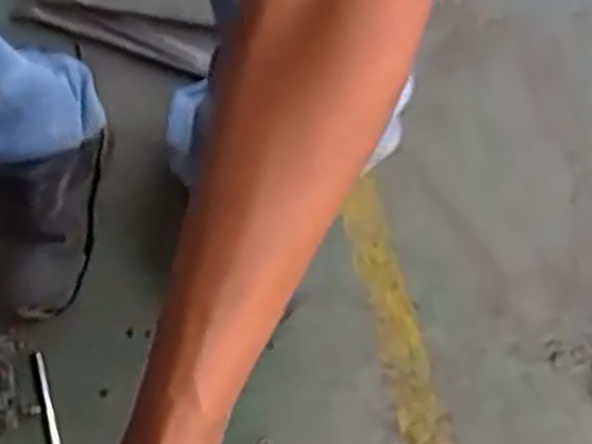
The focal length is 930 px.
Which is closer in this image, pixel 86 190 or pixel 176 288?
pixel 176 288

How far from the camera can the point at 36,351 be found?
0.98 meters

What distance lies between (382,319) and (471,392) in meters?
0.12

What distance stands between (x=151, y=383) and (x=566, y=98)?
0.87 meters

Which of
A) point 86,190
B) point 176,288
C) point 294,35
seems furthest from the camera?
point 86,190

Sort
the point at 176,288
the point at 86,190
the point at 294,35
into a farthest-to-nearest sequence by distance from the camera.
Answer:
the point at 86,190
the point at 176,288
the point at 294,35

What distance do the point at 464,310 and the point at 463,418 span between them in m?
0.12

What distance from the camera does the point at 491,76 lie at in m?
1.13

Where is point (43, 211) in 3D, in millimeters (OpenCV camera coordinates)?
(-268, -11, 987)

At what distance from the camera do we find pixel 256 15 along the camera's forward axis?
0.39 metres

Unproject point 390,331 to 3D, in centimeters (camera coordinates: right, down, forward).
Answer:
(10.3, 11.9, 102.3)

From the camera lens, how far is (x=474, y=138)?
110.7cm

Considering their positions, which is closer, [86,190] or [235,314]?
[235,314]

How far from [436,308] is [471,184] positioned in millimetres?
159

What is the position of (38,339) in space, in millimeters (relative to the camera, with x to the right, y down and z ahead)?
(-273, 124, 986)

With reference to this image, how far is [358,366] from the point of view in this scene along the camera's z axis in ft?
3.31

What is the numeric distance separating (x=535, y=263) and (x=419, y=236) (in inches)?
5.27

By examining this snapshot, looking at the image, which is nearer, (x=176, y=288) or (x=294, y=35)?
(x=294, y=35)

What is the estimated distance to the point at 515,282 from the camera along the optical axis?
1052 millimetres

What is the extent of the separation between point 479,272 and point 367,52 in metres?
0.72

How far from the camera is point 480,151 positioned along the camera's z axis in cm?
110.3

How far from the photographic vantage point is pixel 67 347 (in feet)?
3.25

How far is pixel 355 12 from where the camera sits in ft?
1.18
